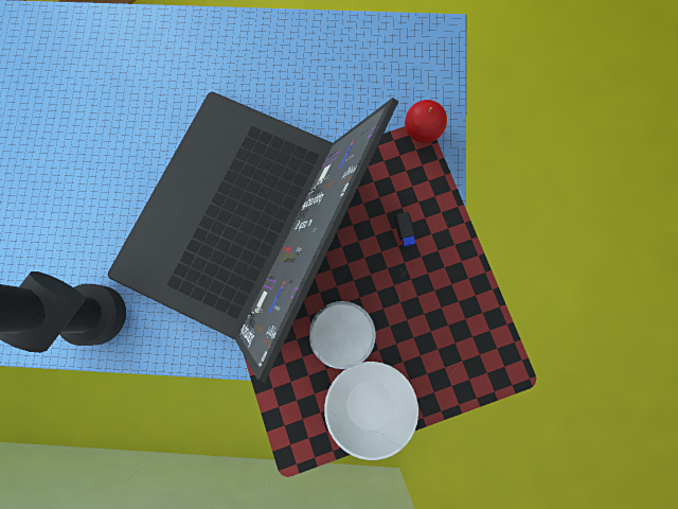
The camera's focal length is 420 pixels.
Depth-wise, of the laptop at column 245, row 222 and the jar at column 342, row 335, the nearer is the jar.
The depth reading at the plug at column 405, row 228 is 597 mm.
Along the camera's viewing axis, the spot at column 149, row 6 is 690 mm out.
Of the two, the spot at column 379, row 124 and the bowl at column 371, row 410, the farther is the bowl at column 371, row 410.
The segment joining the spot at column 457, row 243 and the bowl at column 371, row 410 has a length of 261 mm.
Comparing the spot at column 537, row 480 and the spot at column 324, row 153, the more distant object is the spot at column 537, row 480.
